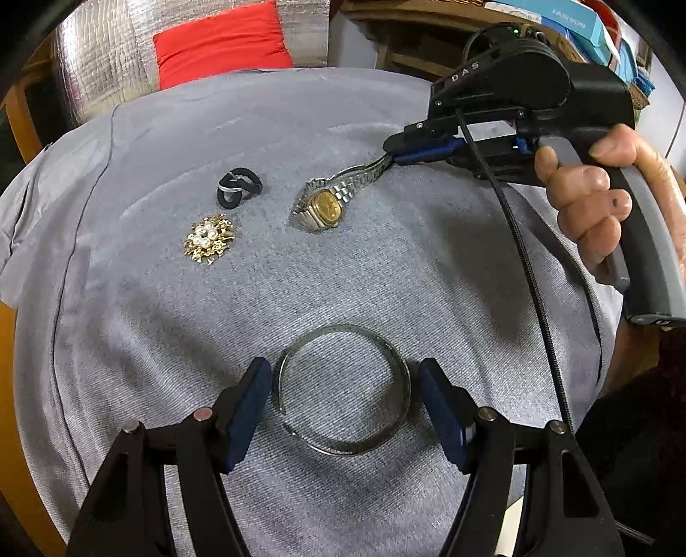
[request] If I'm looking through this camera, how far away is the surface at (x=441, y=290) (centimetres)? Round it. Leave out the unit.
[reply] 14
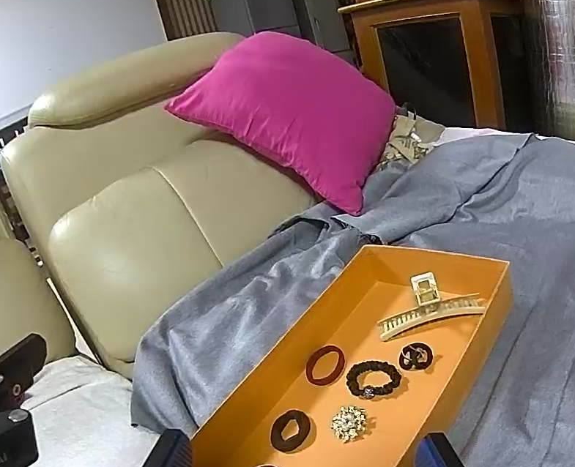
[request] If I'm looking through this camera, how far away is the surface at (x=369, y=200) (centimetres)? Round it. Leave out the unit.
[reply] 80
